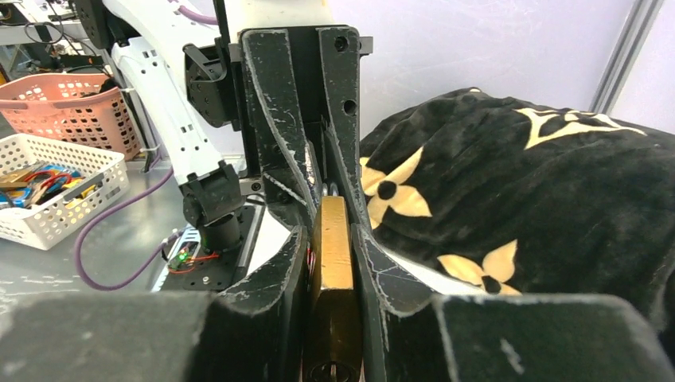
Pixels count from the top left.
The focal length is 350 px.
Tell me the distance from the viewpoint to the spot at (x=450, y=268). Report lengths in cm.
Approximately 50.5 cm

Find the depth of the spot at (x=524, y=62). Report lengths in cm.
Approximately 70.5 cm

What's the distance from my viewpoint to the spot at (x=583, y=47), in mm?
Approximately 684 mm

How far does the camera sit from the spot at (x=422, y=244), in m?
Approximately 0.523 m

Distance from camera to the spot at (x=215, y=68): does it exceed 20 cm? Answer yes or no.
Yes

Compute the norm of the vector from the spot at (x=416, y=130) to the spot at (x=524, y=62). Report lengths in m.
Approximately 0.366 m

